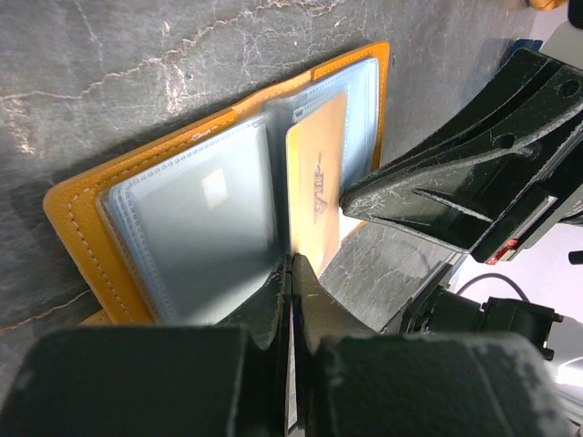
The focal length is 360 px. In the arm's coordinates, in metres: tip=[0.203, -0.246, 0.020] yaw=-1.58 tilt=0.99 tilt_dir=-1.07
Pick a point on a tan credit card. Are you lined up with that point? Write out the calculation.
Tan credit card: at (314, 141)
Spot straight below the gripper: (264, 255)
Error right in the image ≈ 0.016 m
Error up in the image ≈ 0.050 m
Image right, in the arm's axes = (cos(yaw), sin(yaw)) = (cos(-1.58), sin(-1.58)) = (-0.009, -1.000)
Image up, in the arm's axes = (-sin(yaw), cos(yaw)) = (1.000, -0.009)
Move = error right × image right + error up × image up = 0.016 × (-0.009, -1.000) + 0.050 × (1.000, -0.009) = (0.050, -0.016) m
Goal = tip + move = (0.203, -0.246) + (0.050, -0.016) = (0.253, -0.262) m
Length of the move = √(0.050² + (-0.016)²) = 0.052 m
Lined up (within 0.02 m)? 0.052 ≥ 0.02, so no
